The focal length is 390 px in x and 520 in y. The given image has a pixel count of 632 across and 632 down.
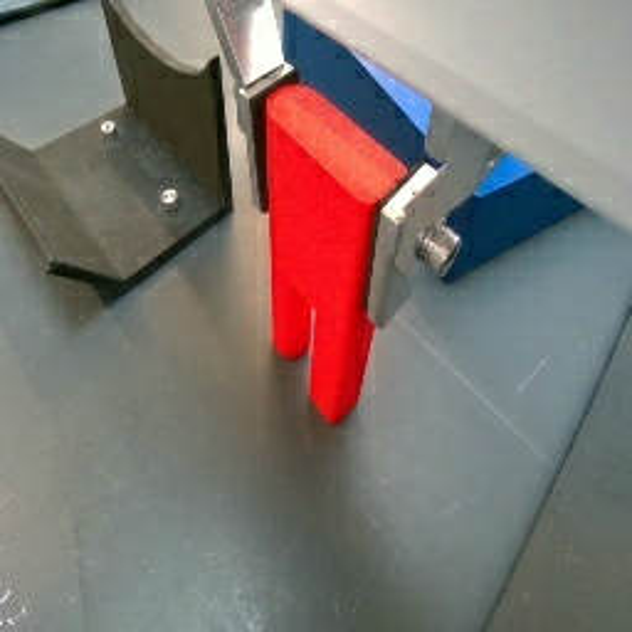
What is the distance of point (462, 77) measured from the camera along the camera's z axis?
7.3 centimetres

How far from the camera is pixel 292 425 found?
0.601 ft

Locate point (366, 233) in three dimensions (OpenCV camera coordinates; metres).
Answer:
(0.017, -0.018, 0.111)

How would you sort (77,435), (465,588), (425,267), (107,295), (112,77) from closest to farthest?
(465,588), (77,435), (107,295), (425,267), (112,77)

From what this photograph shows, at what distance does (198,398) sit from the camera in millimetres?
187

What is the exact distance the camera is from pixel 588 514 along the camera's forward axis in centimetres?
15.0

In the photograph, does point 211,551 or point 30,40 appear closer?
point 211,551

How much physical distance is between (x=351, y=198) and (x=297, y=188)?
0.081 feet

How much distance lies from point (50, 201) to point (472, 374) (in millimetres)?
246

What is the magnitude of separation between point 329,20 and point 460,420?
15.1cm

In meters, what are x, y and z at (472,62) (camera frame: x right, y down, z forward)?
(0.030, -0.035, 0.070)

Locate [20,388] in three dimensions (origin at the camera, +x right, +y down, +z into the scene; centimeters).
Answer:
(-13.9, 2.6, 18.4)

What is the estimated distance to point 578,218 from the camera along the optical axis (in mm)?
266

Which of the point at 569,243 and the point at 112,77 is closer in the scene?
the point at 569,243

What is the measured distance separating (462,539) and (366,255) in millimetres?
109

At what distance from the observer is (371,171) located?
0.109m

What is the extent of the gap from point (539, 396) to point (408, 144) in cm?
12.7

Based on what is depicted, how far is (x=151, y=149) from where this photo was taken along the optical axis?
0.263m

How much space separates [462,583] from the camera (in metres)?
0.155

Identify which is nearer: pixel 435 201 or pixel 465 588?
pixel 435 201

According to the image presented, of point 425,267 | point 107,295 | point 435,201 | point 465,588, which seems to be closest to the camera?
point 435,201

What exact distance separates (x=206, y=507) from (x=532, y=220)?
22.5 cm

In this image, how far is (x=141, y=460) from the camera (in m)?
0.171
